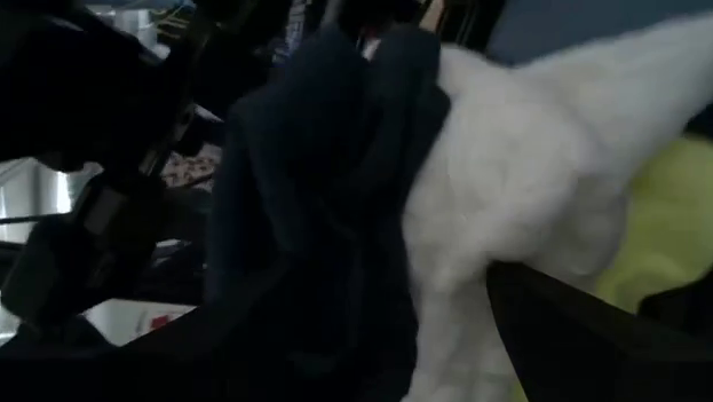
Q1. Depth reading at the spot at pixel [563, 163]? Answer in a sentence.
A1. The spot at pixel [563, 163] sits 9.3 cm from the camera.

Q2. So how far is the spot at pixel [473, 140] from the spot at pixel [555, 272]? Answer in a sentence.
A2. The segment joining the spot at pixel [473, 140] and the spot at pixel [555, 272] has a length of 4.6 cm.

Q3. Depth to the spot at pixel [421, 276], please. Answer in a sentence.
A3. The spot at pixel [421, 276] is at a depth of 11.1 cm.

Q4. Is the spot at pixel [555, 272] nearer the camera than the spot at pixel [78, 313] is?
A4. yes

